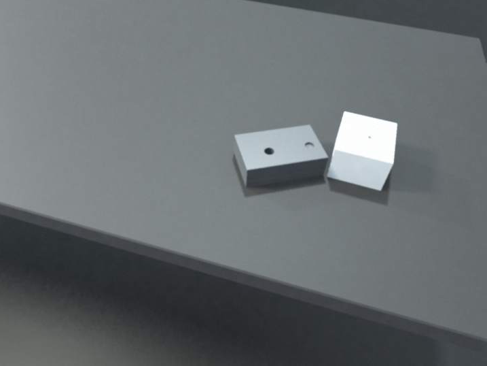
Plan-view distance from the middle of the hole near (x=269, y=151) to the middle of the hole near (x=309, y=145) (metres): 0.06
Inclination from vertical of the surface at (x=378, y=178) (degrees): 0
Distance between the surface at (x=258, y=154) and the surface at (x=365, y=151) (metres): 0.14
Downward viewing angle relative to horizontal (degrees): 48
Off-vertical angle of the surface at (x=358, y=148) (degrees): 90
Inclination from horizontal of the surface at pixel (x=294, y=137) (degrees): 0
